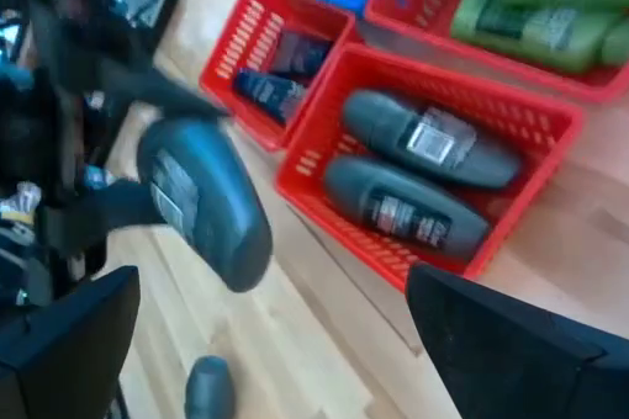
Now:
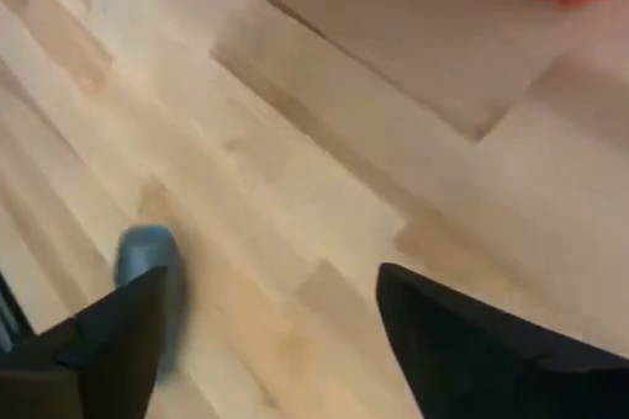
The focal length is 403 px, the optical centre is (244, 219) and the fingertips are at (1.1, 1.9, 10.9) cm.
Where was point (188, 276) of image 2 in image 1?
[236, 397]
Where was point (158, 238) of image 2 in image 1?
[219, 369]
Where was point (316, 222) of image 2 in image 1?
[319, 381]
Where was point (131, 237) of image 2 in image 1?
[202, 365]
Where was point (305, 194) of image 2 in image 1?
[314, 360]
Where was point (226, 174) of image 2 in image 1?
[269, 332]
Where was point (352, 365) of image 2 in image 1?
out of view
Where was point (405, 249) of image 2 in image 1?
[370, 417]
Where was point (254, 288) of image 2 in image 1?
[277, 418]
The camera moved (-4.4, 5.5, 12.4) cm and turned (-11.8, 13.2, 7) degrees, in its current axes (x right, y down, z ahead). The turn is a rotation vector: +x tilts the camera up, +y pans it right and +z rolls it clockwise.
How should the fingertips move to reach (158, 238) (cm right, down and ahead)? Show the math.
Same point in image 1: (219, 369)
Lens distortion: small
With the camera's turn undone = (219, 369) rotated by (11.8, -13.2, -7) degrees = (140, 291)
Shift in y = 291 - 238 = 53 px
Pixels from centre = 291 - 219 = 72 px
Depth = (focal length * move down - pixels from centre * move ahead) / shift = (403 * 5.5 - 72 * 12.4) / 53 = (2216.5 - 892.8) / 53 = 1323.7 / 53 = 25.0 cm
Right of the camera = (x - centre x) * depth / focal length = (158 - 244) * 25.0 / 403 = -5.3 cm
Down from the camera = (y - centre y) * depth / focal length = (238 - 219) * 25.0 / 403 = 1.2 cm
From the fingertips = (right, down, depth) - fingertips = (-5.3, 1.2, 25.0) - (1.1, 1.9, 10.9) = (-6.4, -0.7, 14.1) cm
If I closed now, would that point be between the fingertips? no
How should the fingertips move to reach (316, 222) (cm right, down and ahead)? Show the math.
Same point in image 1: (319, 381)
Lens distortion: small
With the camera's turn undone = (319, 381) rotated by (11.8, -13.2, -7) degrees = (237, 285)
Shift in x = 237 - 316 = -79 px
Pixels from centre = 237 - 244 = -7 px
Depth = (focal length * move right - pixels from centre * move ahead) / shift = (403 * (-4.4) - (-7) * 12.4) / (-79) = (-1773.2 - (-86.8)) / (-79) = -1686.4 / (-79) = 21.3 cm
Right of the camera = (x - centre x) * depth / focal length = (316 - 244) * 21.3 / 403 = 3.8 cm
Down from the camera = (y - centre y) * depth / focal length = (222 - 219) * 21.3 / 403 = 0.2 cm
From the fingertips = (right, down, depth) - fingertips = (3.8, 0.2, 21.3) - (1.1, 1.9, 10.9) = (2.7, -1.7, 10.4) cm
If I closed now, would that point be between the fingertips? no
